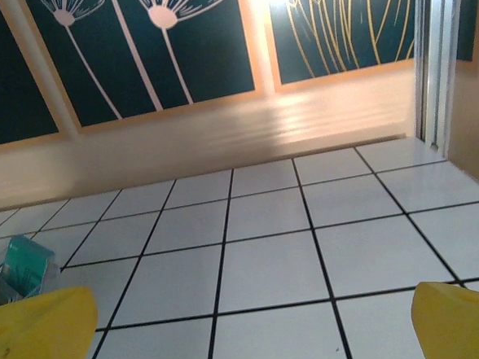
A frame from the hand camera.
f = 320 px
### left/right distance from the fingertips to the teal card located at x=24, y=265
7.9 in to the left.

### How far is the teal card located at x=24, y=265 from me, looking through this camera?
About 11.4 in.

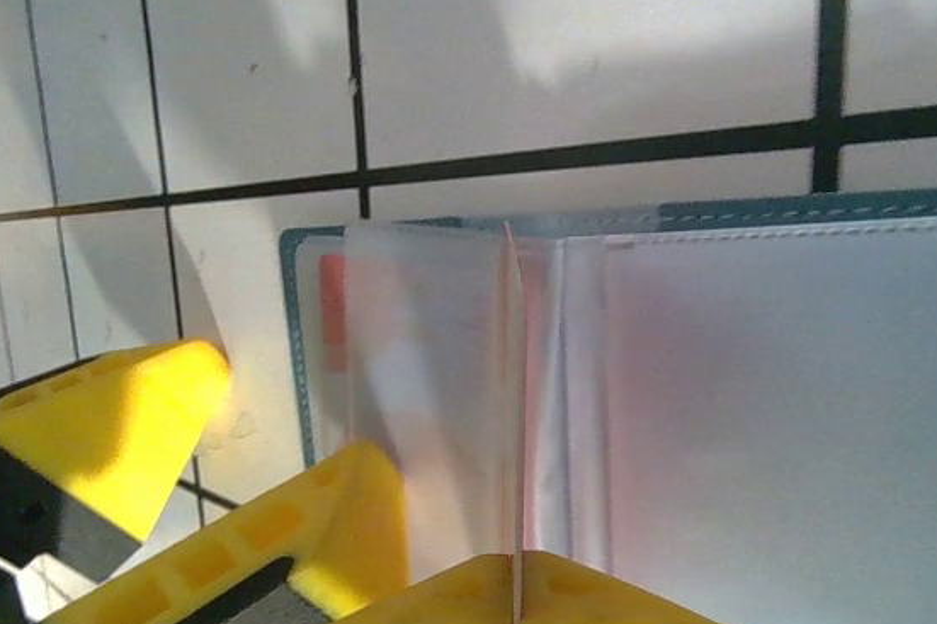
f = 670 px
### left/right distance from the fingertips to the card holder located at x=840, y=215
1.8 in to the right.

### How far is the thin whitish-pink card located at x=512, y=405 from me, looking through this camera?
About 4.7 in.

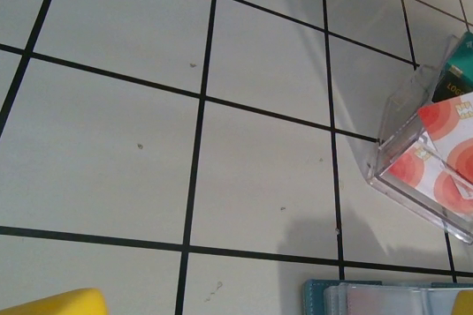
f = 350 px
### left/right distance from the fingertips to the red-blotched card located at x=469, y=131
4.8 in to the right.

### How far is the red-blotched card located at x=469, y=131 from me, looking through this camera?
About 8.7 in.

